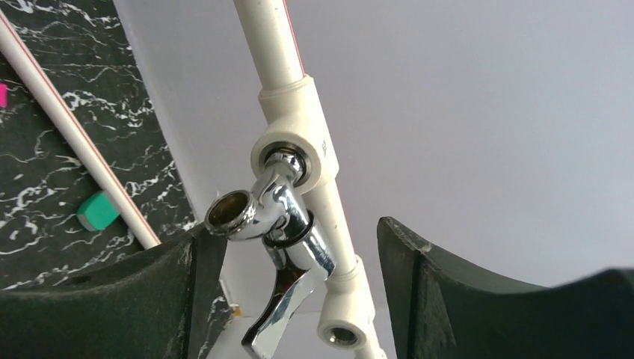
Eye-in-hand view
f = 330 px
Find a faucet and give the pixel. x=278, y=224
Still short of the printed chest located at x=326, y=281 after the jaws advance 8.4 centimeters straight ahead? no printed chest in view
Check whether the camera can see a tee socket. yes
